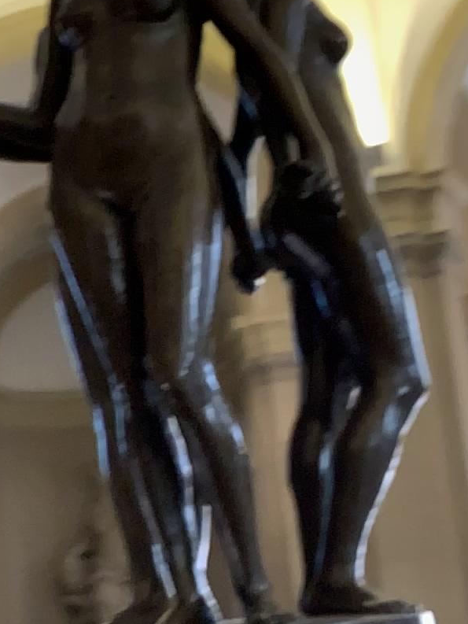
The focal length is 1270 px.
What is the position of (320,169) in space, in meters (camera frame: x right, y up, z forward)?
(0.10, 0.17, 1.54)

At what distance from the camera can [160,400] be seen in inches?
54.0

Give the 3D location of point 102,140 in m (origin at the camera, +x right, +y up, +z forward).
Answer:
(-0.15, 0.19, 1.44)

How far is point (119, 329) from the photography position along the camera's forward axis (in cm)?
142

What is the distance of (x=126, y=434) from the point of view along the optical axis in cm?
150

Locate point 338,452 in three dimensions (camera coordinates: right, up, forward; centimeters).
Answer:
(12, -17, 152)

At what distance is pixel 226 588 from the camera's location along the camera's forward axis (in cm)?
136

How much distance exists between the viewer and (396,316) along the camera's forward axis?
1545 mm

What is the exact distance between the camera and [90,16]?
1.49 metres

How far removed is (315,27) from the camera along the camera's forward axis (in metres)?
1.60

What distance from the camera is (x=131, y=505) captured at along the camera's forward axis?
151 centimetres

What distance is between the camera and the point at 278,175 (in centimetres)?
156
